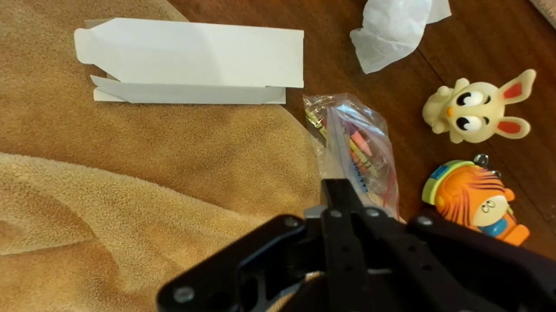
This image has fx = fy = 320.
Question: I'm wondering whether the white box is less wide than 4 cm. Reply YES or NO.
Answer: NO.

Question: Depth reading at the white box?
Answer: Roughly 28.6 cm.

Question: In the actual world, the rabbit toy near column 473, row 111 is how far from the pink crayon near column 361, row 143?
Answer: Roughly 11.1 cm.

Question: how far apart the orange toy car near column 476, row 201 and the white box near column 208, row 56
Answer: Roughly 33.8 cm.

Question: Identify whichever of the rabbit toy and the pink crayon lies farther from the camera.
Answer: The pink crayon.

